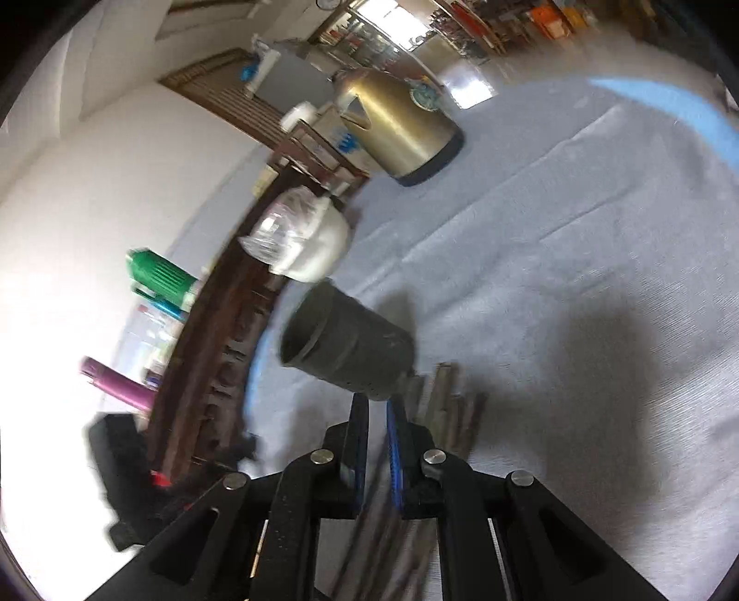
Query: How far is the brass kettle from where the picture was taken?
Result: 37 centimeters.
Query: How far is the grey metal utensil cup from where the picture was taken?
Result: 21 centimeters.
Query: For a two-finger grasp, how wide is the grey metal utensil cup?
Result: 7 centimeters.
